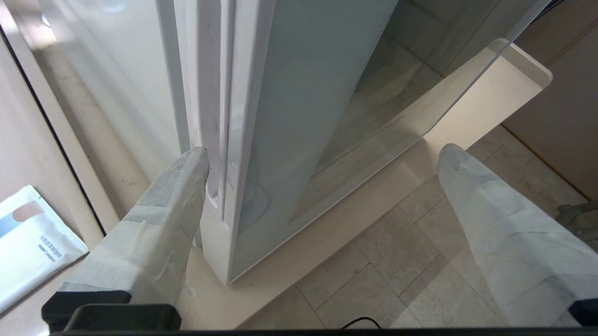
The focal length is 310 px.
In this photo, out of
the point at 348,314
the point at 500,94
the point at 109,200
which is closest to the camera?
the point at 109,200

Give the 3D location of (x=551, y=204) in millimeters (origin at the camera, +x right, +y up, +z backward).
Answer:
(1465, -214, -1774)

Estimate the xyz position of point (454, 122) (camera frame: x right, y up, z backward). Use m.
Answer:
(0.280, 0.083, -0.556)

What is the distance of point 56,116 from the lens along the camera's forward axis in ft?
1.220

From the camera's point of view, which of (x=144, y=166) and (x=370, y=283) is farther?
(x=370, y=283)

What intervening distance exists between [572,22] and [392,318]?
166.1 centimetres

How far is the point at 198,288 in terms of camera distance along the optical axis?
0.317 metres

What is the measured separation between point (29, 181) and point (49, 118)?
0.082 m

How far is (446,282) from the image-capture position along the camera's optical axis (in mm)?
1403

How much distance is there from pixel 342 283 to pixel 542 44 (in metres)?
1.633

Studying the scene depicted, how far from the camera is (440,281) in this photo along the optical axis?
139.8 centimetres

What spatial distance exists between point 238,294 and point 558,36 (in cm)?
203.4

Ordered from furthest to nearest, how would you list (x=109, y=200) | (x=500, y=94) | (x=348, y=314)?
(x=348, y=314), (x=500, y=94), (x=109, y=200)

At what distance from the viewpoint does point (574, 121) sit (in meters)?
1.662

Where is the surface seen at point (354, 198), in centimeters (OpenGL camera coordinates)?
(7.5, -4.1, -41.8)

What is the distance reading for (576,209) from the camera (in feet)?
5.287

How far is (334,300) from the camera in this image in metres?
1.229

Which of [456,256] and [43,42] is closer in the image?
[43,42]

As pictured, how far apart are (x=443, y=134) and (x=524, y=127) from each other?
5.750 ft

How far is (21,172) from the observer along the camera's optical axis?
13.20 inches

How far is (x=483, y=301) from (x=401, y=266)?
0.418 metres

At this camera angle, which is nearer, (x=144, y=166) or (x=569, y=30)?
(x=144, y=166)

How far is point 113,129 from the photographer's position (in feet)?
1.285
